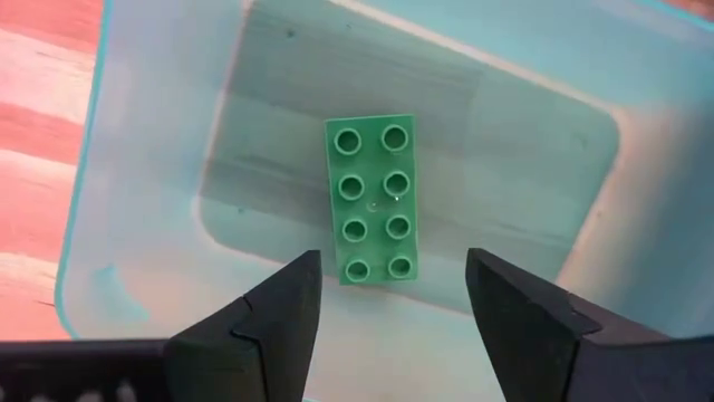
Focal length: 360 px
In the pointing direction, the distance still to close between the jaws and the stud-up green brick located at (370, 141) is 3.3cm.
To be in line with the stud-up green brick, the fingertips should slide 0.8cm left.
According to the wrist camera, the stud-up green brick sits relative to the claw's center line at 3.0cm up.
